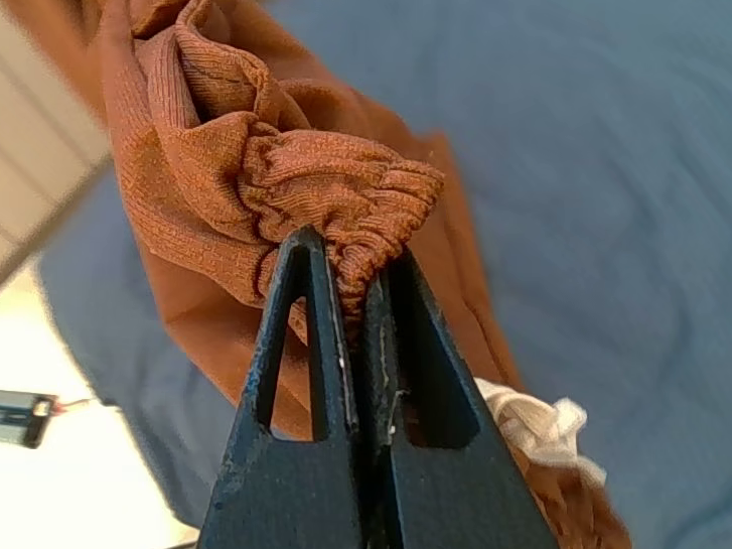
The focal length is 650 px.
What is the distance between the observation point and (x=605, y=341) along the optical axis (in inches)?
19.50

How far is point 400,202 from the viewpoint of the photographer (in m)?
0.117

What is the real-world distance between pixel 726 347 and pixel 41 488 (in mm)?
1155

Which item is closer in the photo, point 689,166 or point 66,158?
point 689,166

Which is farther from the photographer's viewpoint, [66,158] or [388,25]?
[66,158]

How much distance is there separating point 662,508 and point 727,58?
364 millimetres

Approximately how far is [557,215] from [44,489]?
107.7 cm

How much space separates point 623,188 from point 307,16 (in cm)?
39.0

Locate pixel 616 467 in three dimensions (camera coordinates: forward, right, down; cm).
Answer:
(44.8, 16.3, 12.7)

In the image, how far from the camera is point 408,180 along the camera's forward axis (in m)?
0.120

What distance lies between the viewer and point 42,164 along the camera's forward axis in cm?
136.8

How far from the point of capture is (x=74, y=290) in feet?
2.100

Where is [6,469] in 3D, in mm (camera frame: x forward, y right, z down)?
(1197, -707, 386)

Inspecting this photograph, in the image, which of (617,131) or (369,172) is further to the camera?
(617,131)

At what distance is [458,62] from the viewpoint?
25.20 inches

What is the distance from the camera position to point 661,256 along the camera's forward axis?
509 mm

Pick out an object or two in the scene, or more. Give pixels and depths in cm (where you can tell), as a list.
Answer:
- white drawstring (535, 420)
- waistband (343, 194): 11.8 cm

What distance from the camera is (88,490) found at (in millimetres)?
1142
